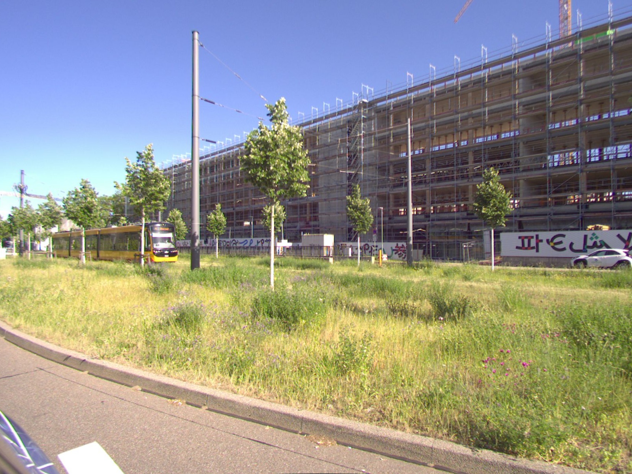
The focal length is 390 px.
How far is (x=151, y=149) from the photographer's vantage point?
19.0 m

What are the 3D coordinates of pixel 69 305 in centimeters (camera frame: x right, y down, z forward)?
(-493, 133, 804)

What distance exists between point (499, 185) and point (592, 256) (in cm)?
1080

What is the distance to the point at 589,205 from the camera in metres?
35.5

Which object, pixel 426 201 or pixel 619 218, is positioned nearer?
pixel 619 218

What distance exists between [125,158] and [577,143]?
42090 millimetres

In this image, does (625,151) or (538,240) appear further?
(625,151)

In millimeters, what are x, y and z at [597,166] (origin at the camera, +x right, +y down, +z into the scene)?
(25531, -6248, 35083)

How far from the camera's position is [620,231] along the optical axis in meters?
28.3

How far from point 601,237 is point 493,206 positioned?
1383cm

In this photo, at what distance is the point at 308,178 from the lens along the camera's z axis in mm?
12008

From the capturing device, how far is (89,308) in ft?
26.1

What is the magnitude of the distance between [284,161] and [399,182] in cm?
4724

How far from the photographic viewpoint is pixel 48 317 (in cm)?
703

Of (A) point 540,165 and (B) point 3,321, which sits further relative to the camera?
(A) point 540,165

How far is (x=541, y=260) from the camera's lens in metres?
32.1

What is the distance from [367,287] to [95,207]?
2274 cm

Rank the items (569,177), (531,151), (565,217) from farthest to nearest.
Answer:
(531,151)
(569,177)
(565,217)

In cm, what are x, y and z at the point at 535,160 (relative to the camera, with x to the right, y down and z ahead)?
(2412, -818, 4263)

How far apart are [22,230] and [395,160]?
4115 centimetres

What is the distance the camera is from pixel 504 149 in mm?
42346

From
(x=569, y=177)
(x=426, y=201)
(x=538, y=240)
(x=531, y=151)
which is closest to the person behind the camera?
(x=538, y=240)

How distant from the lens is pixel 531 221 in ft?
128
